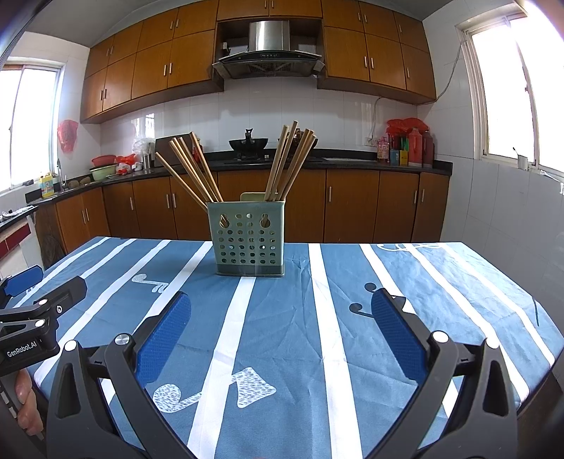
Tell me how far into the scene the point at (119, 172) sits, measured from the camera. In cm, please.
about 167.7 cm
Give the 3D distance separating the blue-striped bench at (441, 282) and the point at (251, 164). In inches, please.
about 52.1 in
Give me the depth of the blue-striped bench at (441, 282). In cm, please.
about 33.9 cm
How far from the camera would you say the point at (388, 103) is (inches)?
about 68.1 in
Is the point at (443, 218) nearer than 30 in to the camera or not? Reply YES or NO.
NO
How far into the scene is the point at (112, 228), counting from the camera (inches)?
about 60.2 in
